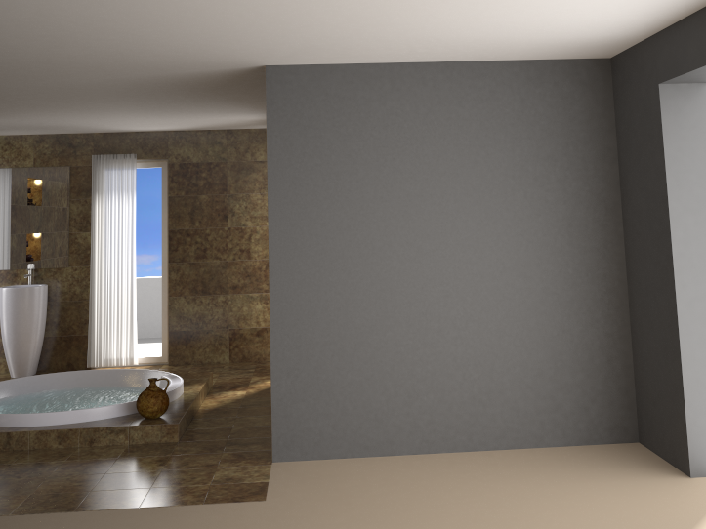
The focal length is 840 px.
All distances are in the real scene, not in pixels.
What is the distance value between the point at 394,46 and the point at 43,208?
18.3 feet

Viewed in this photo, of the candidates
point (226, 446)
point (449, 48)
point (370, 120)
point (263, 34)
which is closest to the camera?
point (263, 34)

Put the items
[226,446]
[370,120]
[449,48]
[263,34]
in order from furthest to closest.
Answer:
[226,446]
[370,120]
[449,48]
[263,34]

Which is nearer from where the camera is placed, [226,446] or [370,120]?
[370,120]

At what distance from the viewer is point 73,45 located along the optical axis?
464cm

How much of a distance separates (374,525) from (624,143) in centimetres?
281

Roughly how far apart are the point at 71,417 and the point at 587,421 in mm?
3521

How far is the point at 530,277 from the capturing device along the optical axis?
18.3ft

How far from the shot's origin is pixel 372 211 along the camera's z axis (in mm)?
5511

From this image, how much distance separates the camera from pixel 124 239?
30.2ft

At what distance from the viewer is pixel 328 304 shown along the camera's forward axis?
18.1 ft

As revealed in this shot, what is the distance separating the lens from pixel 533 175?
5.55 meters

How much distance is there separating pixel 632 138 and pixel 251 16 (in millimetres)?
2628

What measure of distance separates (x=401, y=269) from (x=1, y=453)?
297cm

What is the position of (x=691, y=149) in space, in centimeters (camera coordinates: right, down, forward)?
(197, -66, 483)

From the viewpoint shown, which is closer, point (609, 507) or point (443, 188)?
point (609, 507)

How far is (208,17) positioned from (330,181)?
1678 mm

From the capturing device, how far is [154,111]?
7.56m

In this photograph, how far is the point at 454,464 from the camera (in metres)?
5.37

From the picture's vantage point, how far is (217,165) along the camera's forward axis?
30.3 ft

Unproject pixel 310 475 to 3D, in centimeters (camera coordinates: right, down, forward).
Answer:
(-25, 120, 526)

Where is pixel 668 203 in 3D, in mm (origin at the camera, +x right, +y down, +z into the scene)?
(1815, -349, 4843)

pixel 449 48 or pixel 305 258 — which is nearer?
pixel 449 48
